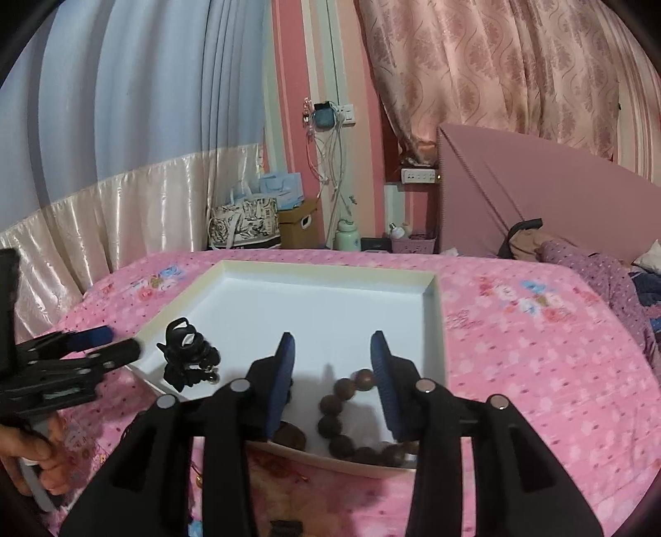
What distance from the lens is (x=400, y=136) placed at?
2.948 ft

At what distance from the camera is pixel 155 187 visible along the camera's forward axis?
565 mm

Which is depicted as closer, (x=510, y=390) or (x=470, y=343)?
(x=510, y=390)

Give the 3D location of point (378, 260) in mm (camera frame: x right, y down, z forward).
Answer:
(76, -17, 400)

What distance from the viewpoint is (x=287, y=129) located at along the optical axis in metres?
1.012

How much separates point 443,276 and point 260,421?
33.0cm

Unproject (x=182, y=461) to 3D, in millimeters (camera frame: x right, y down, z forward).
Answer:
(-42, 54, 47)

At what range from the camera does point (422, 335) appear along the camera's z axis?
0.254 meters

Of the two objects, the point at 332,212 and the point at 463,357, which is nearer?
the point at 463,357

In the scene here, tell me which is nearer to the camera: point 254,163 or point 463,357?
point 463,357

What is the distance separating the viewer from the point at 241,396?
69 millimetres

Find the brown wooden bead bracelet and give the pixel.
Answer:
[343,417]

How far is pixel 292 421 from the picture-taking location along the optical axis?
17.9 cm

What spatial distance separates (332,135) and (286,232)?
47.5 cm

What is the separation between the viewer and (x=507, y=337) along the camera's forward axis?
0.707 feet

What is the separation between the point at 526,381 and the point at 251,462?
0.243m

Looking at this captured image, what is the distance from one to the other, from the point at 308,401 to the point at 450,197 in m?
0.917

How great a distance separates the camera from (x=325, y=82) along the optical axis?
87.1cm
